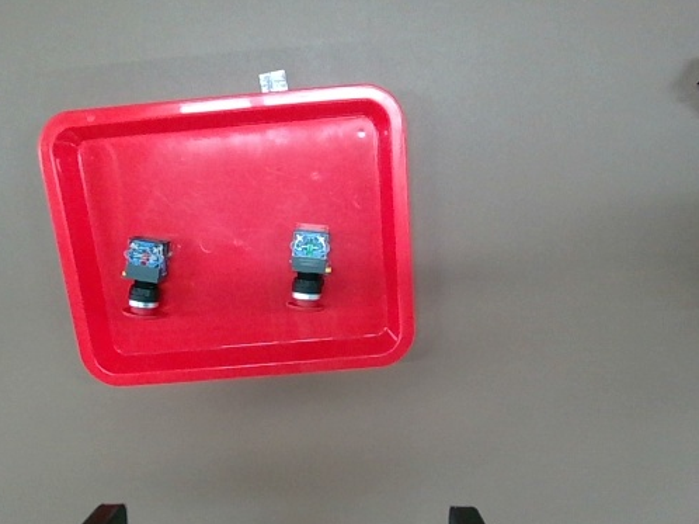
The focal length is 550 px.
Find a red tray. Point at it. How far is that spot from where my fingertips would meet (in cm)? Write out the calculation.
Where the fingertips would meet: pixel (290, 518), depth ≈ 16.4 cm
Red tray: pixel (218, 176), depth ≈ 52.3 cm
Ahead = object depth - fingertip depth = 52.3 - 16.4 = 35.9 cm
Right of the fingertips ≈ -9.2 cm
Down from the fingertips ≈ -19.3 cm
Straight-line distance = √(ahead² + right² + down²) = √(35.9² + (-9.2)² + (-19.3)²) = 41.8 cm
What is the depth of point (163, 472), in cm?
60.5
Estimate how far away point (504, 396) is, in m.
0.582
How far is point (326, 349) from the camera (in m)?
0.554
